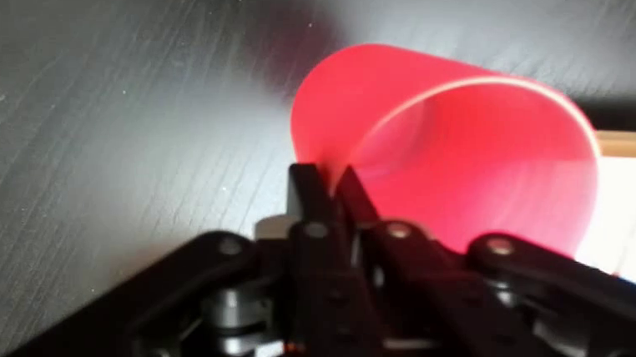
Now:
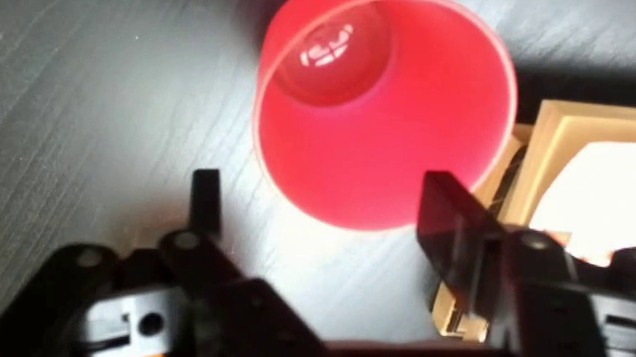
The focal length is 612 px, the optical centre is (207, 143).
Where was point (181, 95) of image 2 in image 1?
[167, 142]
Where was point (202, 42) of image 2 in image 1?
[183, 92]
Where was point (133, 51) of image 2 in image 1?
[122, 104]
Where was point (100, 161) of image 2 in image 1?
[96, 207]
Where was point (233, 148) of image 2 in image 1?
[216, 190]
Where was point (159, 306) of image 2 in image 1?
moved
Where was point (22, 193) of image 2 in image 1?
[25, 242]
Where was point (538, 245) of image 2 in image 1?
on the gripper
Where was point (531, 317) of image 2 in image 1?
on the gripper
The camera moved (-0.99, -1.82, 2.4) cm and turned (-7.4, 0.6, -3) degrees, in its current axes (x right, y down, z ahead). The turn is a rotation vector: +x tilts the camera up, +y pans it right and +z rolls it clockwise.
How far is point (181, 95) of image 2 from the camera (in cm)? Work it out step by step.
In image 1: (167, 142)
Lens distortion: small
Without the rotation = (167, 142) rotated by (7.4, -0.6, 3) degrees = (162, 60)
Parallax in y = 60 - 95 = -35 px
Pixels from centre = 60 - 143 = -83 px
Depth = (focal length × move down - pixels from centre × move ahead) / parallax = (612 × (-1.82) - (-83) × 2.4) / (-35) = (-1113.84 - (-199.2)) / (-35) = -914.64 / (-35) = 26.1 cm
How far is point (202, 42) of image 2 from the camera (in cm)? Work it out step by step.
In image 1: (183, 92)
Lens distortion: small
Without the rotation = (183, 92) rotated by (7.4, -0.6, 3) degrees = (181, 10)
Parallax in y = 10 - 42 = -32 px
Pixels from centre = 10 - 143 = -133 px
Depth = (focal length × move down - pixels from centre × move ahead) / parallax = (612 × (-1.82) - (-133) × 2.4) / (-32) = (-1113.84 - (-319.2)) / (-32) = -794.64 / (-32) = 24.8 cm
